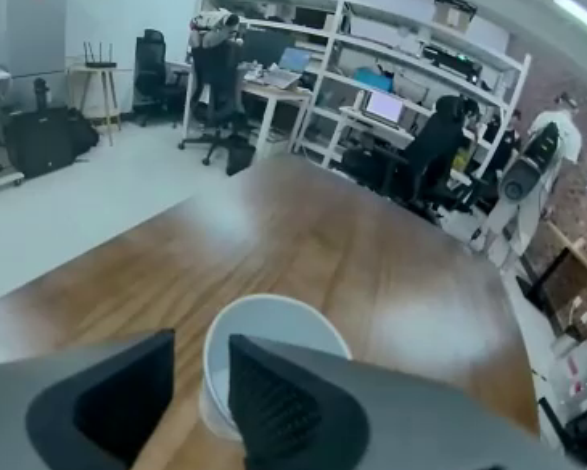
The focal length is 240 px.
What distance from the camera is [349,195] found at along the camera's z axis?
522 mm

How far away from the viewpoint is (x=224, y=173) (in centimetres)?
195.8

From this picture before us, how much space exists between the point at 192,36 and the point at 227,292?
6.489ft

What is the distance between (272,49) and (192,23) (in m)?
1.071

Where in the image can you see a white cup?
[275, 332]

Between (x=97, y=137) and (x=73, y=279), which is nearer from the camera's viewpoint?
(x=73, y=279)

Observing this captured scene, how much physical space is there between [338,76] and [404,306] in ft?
8.895

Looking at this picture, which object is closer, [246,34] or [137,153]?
[137,153]

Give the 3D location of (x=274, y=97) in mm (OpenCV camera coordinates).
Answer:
(-100, -1104, 1804)

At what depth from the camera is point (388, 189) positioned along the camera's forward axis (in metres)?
1.625

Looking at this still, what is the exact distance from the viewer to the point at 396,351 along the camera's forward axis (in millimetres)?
258

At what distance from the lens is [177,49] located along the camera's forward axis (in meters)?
2.405

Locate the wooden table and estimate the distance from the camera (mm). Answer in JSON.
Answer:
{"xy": [335, 243], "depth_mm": 364}

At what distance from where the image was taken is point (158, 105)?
2603 millimetres

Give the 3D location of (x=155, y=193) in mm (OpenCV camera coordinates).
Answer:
(-914, -270, 1422)

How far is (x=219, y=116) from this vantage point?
1765 millimetres

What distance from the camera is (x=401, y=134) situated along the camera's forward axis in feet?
6.864

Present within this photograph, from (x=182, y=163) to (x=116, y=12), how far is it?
179.3 cm

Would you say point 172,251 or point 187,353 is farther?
point 172,251
